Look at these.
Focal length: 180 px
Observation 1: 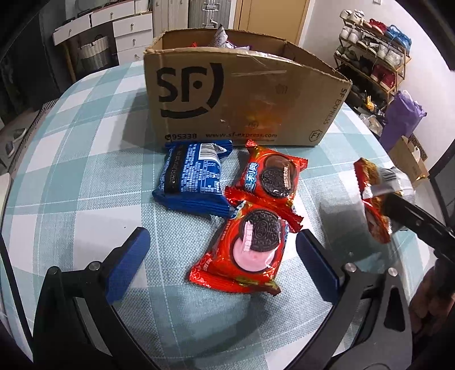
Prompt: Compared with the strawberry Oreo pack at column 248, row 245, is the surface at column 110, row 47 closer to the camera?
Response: No.

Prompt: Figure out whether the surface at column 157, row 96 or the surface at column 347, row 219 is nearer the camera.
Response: The surface at column 157, row 96.

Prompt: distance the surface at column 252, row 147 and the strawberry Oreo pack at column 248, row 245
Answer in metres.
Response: 0.095 m.

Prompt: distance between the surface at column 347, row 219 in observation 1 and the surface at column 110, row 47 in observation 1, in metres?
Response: 1.940 m.

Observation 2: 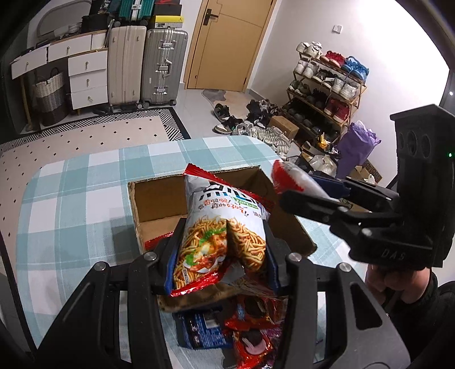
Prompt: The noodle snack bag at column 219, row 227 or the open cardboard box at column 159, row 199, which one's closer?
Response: The noodle snack bag.

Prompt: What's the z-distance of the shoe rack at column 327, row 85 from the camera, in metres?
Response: 1.101 m.

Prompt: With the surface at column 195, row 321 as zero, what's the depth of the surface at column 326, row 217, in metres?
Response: -0.058 m.

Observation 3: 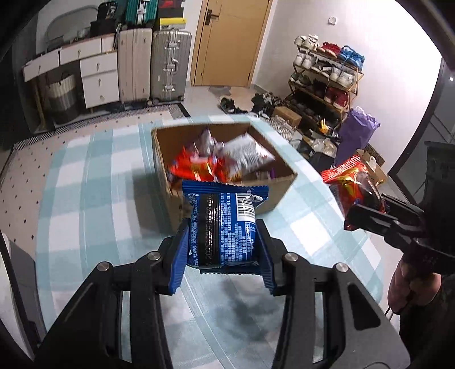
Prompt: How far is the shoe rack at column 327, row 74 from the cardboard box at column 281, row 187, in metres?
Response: 1.479 m.

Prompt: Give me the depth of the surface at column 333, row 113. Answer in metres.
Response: 1.380 m.

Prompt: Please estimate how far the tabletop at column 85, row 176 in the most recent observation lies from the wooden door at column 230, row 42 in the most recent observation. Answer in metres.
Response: 2.304 m.

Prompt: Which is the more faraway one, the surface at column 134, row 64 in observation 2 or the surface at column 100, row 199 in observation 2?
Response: The surface at column 134, row 64 in observation 2.

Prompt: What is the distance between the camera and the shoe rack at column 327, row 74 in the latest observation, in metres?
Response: 1.111 m.

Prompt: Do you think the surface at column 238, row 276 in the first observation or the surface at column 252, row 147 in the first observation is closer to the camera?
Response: The surface at column 238, row 276 in the first observation.

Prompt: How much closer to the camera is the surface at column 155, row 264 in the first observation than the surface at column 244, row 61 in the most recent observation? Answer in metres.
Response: 1.938 m.

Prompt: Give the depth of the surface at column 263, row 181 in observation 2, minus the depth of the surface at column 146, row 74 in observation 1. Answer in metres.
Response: 0.165 m.

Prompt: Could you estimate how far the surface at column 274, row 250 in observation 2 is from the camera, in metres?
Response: 0.084 m.

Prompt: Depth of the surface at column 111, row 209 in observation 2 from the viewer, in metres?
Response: 0.262 m.

